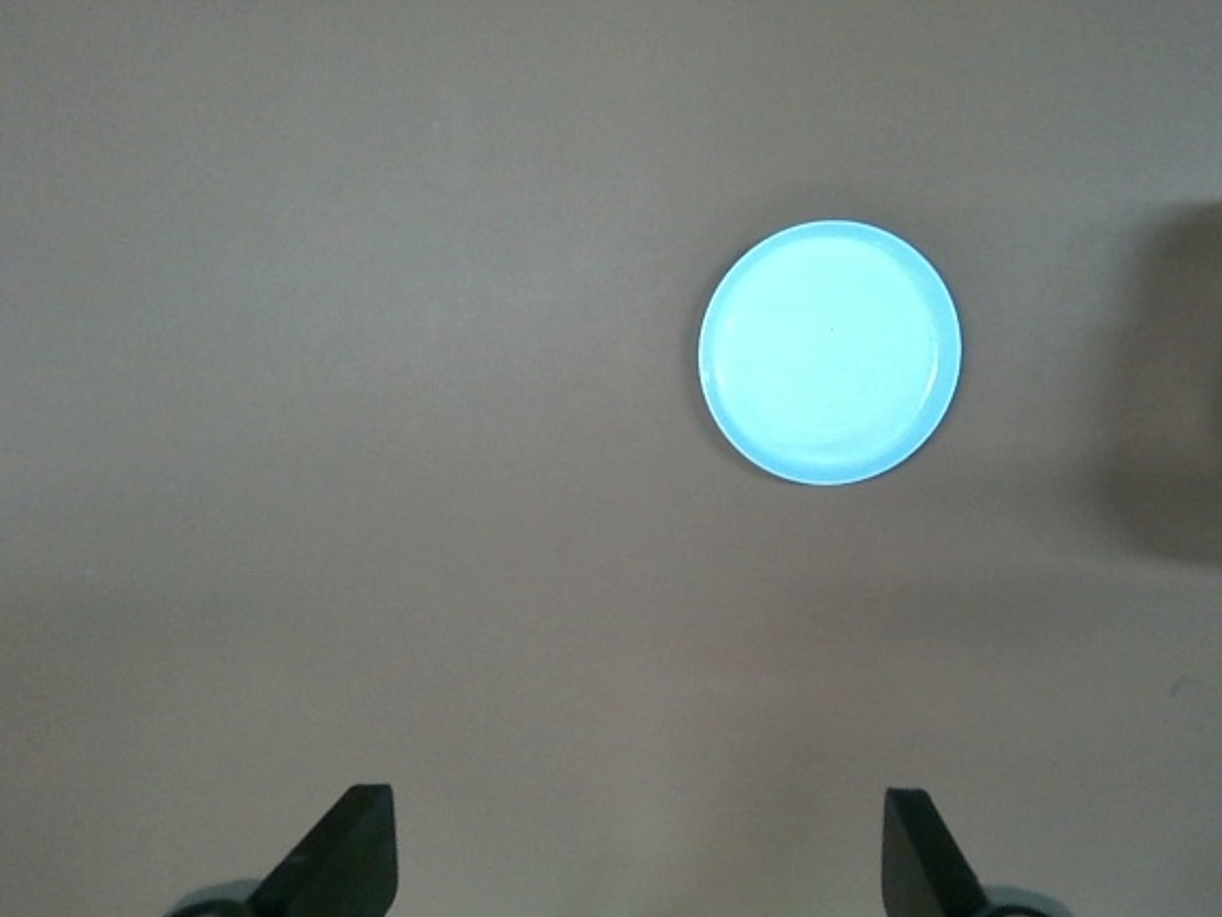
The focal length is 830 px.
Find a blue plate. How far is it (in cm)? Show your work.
Location: (827, 351)
Edge pixels: (829, 221), (829, 484)
Apparent span = 484 - 221 = 263 px
Physical span ≈ 18.6 cm
Distance from the camera = focal length × physical span / apparent span = 830 × 18.6 / 263 = 58.7 cm
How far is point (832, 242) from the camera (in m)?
0.586
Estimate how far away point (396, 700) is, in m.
0.685
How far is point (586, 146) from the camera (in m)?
0.593
